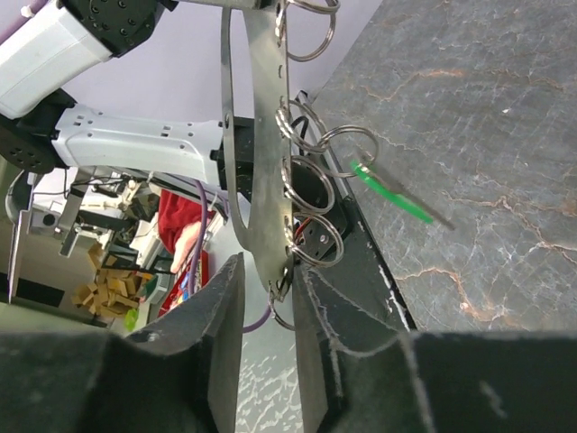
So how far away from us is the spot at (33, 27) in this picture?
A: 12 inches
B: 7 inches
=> A
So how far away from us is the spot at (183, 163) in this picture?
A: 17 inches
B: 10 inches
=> A
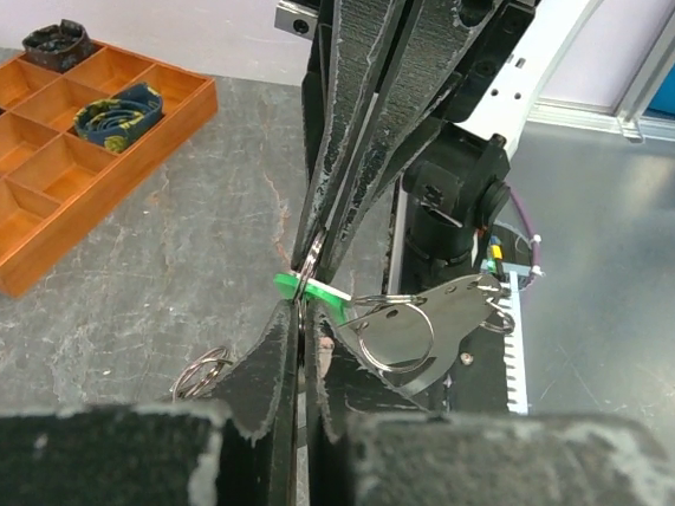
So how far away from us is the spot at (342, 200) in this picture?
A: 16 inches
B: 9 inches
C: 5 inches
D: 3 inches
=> C
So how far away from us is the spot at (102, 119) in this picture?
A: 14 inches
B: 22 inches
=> B
